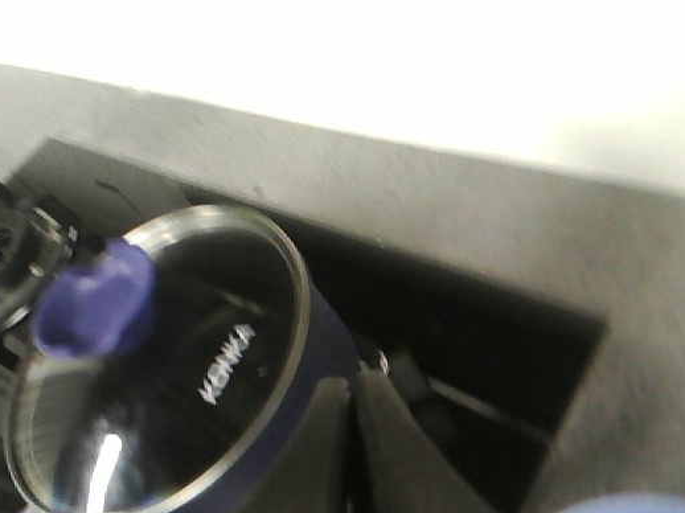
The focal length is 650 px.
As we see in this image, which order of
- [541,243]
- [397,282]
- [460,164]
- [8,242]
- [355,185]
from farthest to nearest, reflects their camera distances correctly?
[8,242], [355,185], [460,164], [397,282], [541,243]

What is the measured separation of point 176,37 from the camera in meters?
0.605

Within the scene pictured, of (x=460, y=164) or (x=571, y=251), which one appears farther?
(x=460, y=164)

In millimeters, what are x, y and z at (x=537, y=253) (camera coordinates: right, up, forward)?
(134, 2, 441)

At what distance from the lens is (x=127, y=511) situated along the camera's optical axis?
0.270 meters

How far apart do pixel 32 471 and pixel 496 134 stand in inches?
14.42

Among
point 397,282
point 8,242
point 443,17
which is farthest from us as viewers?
point 8,242

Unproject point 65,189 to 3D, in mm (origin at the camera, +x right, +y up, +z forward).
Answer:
(-313, 76, 743)

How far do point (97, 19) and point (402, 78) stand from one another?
356 millimetres

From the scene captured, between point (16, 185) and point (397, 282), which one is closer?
point (397, 282)

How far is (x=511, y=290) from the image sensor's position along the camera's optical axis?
1.416 feet

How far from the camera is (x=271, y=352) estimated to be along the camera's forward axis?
11.43 inches

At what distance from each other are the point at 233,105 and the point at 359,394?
61.1 centimetres

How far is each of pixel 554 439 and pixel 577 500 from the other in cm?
3.4

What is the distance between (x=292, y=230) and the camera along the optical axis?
0.552 meters

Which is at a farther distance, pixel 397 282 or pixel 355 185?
pixel 355 185

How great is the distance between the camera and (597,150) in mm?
442

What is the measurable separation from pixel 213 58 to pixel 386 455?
574 mm

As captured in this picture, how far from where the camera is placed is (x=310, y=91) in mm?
568

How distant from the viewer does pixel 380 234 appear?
0.512 m

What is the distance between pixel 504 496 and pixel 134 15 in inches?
20.65

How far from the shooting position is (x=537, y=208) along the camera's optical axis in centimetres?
46.3

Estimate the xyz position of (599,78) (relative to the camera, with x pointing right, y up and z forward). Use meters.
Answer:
(0.156, 0.108, 0.391)
